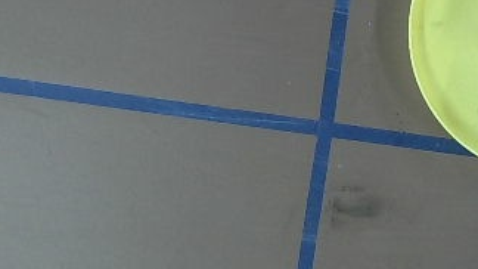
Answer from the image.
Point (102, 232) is 0.0 inches above the table.
